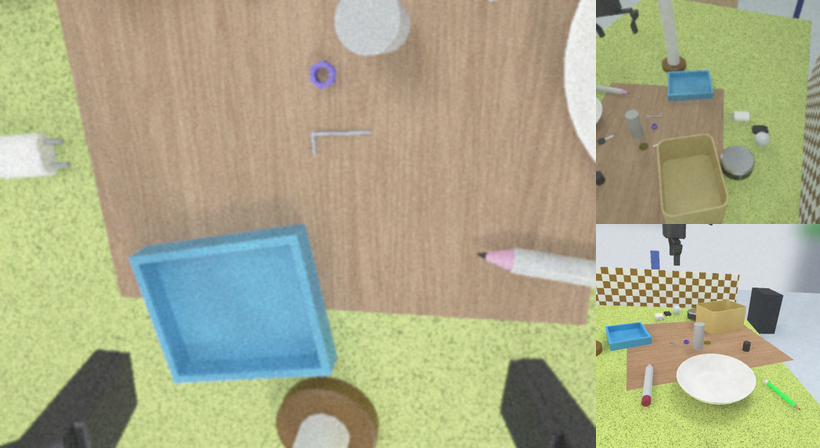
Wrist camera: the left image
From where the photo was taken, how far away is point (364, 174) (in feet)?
1.156

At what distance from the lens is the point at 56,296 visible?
18.62 inches

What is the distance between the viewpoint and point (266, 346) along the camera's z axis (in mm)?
424

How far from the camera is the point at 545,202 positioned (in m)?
0.324

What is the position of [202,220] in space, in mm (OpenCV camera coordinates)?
(-75, -2, 402)

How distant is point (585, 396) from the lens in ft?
1.192

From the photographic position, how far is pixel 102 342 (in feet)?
1.568

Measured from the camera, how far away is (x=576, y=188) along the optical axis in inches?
12.42

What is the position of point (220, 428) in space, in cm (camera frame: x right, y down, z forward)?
(-7.3, 19.7, 47.6)

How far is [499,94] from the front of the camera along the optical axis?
1.015 ft

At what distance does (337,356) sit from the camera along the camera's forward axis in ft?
1.349
